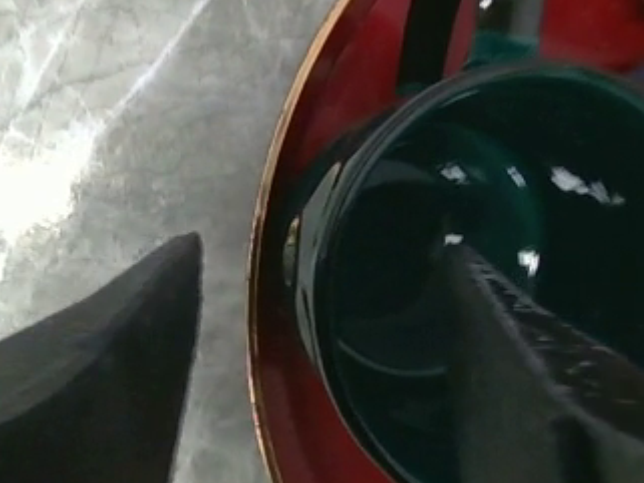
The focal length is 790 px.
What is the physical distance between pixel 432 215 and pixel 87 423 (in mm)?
132

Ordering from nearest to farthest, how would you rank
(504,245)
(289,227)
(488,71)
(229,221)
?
(488,71) → (289,227) → (504,245) → (229,221)

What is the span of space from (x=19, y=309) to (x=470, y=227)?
0.122 metres

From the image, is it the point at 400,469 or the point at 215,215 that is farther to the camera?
the point at 215,215

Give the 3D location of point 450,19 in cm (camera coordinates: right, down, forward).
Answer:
(3.0, -5.3, 18.1)

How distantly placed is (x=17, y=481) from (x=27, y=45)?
0.162 metres

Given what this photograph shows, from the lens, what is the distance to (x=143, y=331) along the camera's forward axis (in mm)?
112

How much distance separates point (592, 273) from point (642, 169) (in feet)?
0.112

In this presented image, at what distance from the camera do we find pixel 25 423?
0.074m

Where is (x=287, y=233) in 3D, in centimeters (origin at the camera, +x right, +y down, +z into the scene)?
(-0.8, -0.2, 18.1)

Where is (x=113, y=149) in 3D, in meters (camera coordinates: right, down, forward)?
(-0.057, -0.025, 0.216)

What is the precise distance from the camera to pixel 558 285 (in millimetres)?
195

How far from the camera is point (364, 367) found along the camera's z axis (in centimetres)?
21.2

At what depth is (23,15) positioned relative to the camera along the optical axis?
0.681 ft

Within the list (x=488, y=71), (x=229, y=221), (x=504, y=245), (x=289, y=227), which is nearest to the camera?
(x=488, y=71)

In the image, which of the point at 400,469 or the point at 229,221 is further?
the point at 229,221

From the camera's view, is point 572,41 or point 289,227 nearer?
point 289,227

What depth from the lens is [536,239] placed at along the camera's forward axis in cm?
19.9

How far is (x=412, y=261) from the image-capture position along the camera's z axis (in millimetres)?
213

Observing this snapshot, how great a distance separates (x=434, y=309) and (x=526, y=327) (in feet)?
0.387

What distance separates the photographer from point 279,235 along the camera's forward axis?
20.1cm

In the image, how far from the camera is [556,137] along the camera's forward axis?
173 mm

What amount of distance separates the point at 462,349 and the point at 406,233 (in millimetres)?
92
